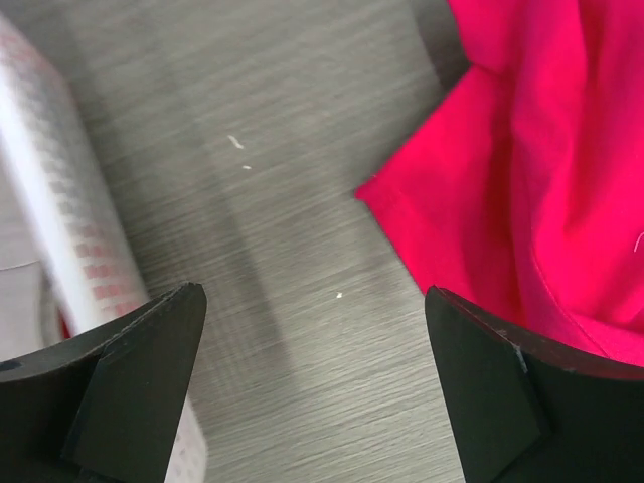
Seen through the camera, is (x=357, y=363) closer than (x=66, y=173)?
No

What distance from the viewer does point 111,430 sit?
82 mm

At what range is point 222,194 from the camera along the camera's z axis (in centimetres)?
25.7

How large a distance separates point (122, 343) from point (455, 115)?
19.1cm

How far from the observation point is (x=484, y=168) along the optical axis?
0.707 feet

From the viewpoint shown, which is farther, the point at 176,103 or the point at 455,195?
the point at 176,103

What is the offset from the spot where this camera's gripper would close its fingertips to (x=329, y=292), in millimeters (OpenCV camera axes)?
(8, 13, 107)

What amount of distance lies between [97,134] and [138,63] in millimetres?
54

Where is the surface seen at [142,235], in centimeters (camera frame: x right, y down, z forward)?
(-12.1, -0.5, 26.3)

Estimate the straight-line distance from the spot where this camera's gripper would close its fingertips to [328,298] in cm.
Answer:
10.9

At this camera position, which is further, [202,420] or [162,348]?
[202,420]

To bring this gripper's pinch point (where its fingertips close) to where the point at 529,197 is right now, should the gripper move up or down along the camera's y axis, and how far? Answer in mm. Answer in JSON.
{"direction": "up", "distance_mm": 39}

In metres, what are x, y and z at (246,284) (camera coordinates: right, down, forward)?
(-0.051, 0.027, 0.260)

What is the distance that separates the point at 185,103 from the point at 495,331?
0.234 meters

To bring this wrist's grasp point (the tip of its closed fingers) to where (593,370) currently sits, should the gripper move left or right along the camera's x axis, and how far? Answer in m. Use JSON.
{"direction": "right", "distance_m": 0.051}

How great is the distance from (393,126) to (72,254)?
0.611ft

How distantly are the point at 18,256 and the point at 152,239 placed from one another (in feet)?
0.293

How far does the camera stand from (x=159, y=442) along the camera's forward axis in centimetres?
10.7

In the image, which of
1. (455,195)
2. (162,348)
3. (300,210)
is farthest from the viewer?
(300,210)

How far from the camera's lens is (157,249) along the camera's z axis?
0.263 m

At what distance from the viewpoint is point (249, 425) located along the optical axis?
0.876ft

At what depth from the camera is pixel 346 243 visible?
0.831 feet

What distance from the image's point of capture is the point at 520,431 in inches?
3.12

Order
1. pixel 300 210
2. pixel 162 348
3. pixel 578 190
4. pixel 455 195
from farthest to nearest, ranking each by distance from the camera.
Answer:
pixel 300 210 > pixel 455 195 > pixel 578 190 > pixel 162 348

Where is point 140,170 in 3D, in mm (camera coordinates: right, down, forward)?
(-121, -48, 260)

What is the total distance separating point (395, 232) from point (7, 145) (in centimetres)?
19.5

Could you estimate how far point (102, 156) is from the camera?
260mm
